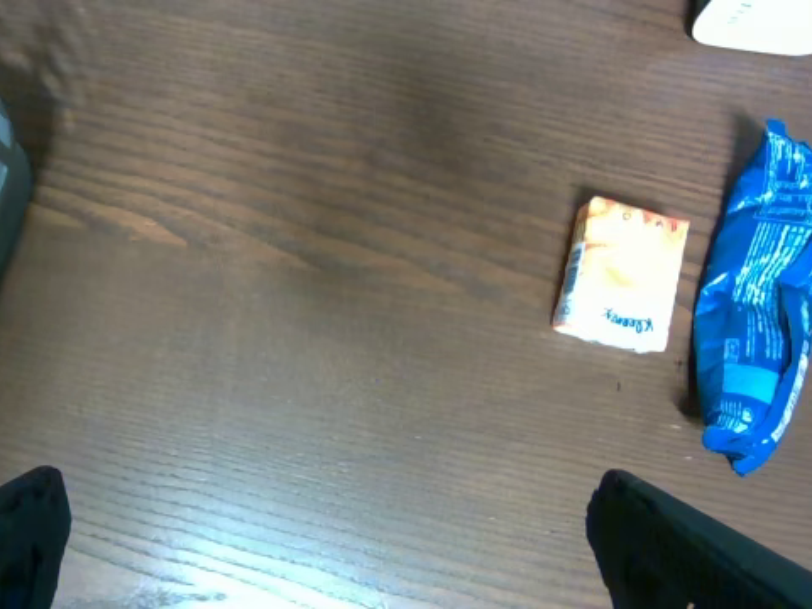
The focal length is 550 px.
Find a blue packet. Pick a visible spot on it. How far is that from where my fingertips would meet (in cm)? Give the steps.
Where the fingertips would meet: pixel (321, 501), depth ≈ 9.5 cm
Blue packet: pixel (773, 246), depth ≈ 30.0 cm
Ahead = object depth - fingertip depth = 30.0 - 9.5 = 20.5 cm
Right of the fingertips ≈ 24.8 cm
Down from the fingertips ≈ -6.7 cm
Straight-line distance = √(ahead² + right² + down²) = √(20.5² + 24.8² + (-6.7)²) = 32.9 cm
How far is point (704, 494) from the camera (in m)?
0.30
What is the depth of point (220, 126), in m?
0.34
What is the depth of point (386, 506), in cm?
30.4
